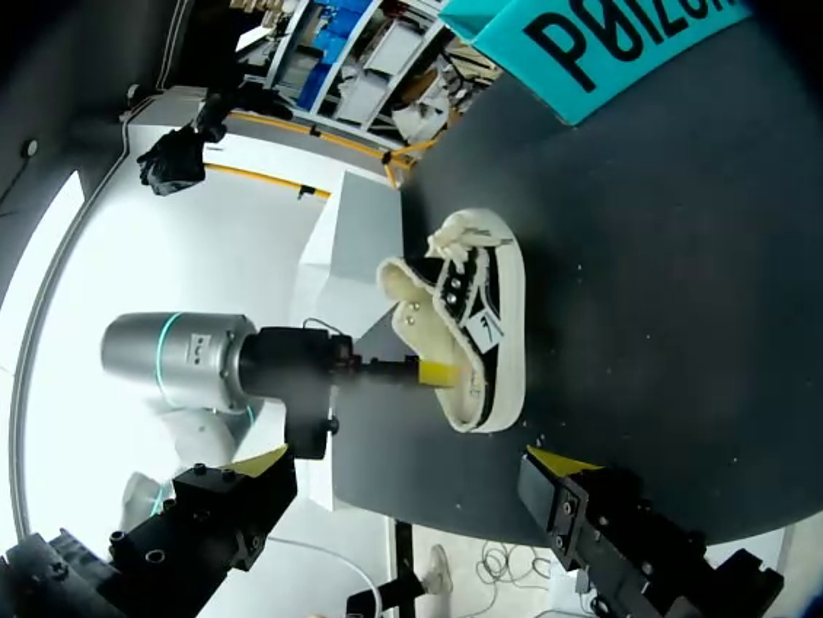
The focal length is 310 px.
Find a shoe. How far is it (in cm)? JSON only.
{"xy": [458, 295], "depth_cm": 27.2}
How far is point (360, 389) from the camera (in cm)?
64.3
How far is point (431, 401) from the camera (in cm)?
41.7
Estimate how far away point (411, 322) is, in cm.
31.6
